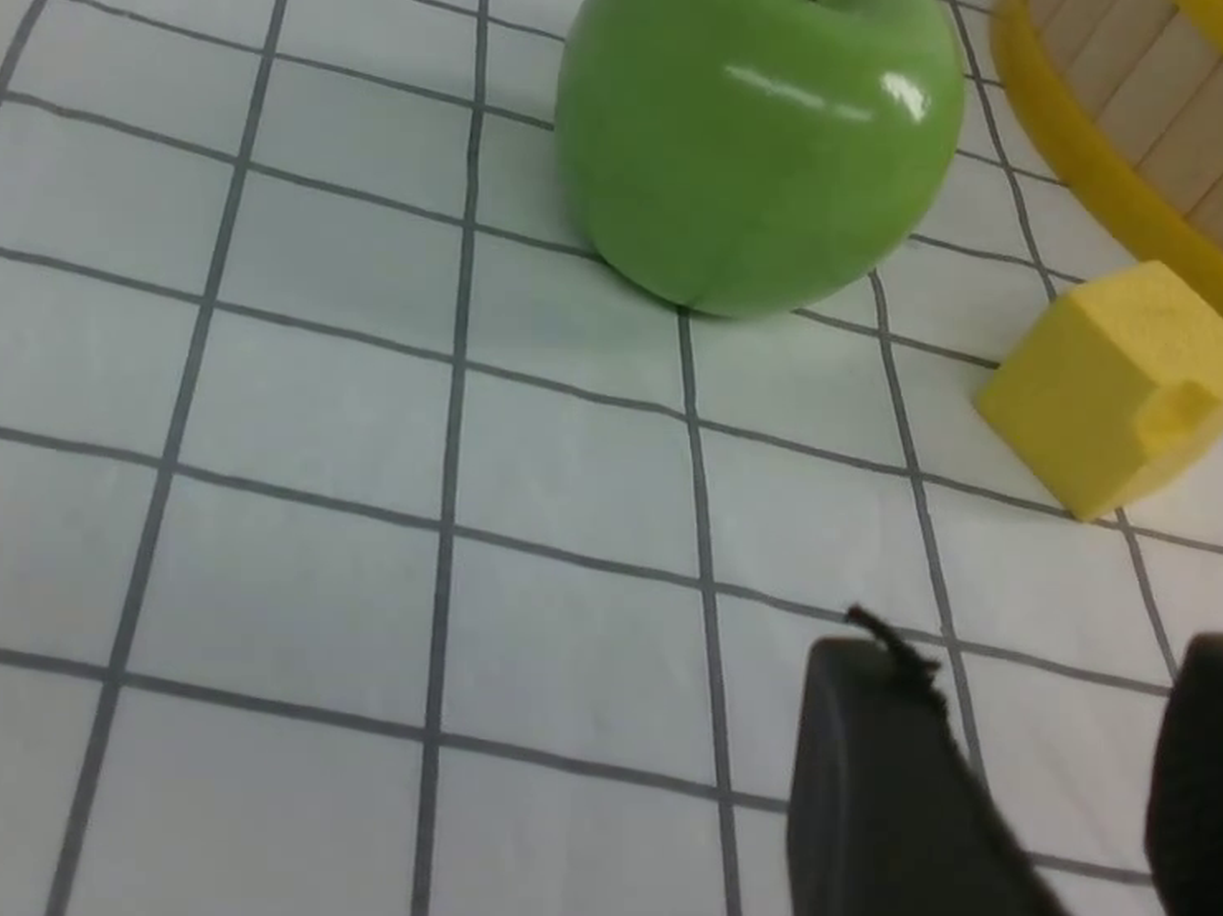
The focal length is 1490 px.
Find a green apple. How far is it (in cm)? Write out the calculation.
Position in the image: (756, 86)
Edges: (576, 19), (923, 212)
Size in pixels = √((923 − 576)² + (212 − 19)²) = 397 px
Real size ≈ 7.6 cm
Depth = focal length × real size / size in pixels = 1490 × 7.6 / 397 = 28.5 cm
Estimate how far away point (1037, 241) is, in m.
0.37
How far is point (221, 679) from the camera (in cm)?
22.0
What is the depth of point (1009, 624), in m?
0.28
